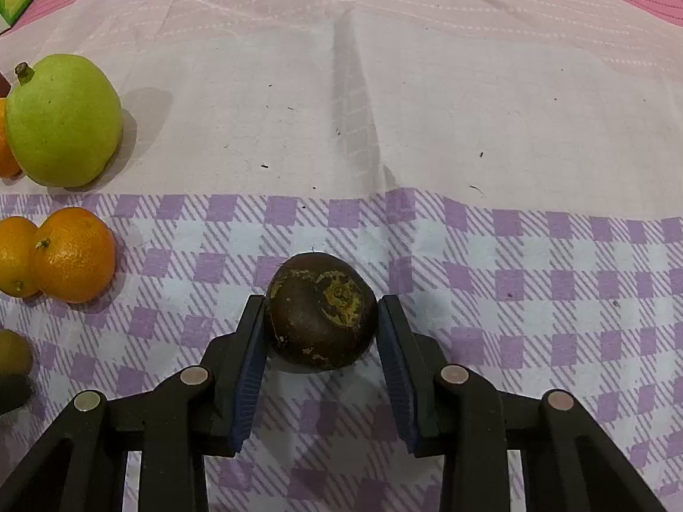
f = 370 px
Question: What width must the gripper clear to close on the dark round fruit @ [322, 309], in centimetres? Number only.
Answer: 3.4

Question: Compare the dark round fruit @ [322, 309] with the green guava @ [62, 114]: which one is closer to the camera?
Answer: dark round fruit

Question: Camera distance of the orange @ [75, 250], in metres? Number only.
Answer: 0.114

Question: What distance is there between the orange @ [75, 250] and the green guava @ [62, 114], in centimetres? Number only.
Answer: 6.2

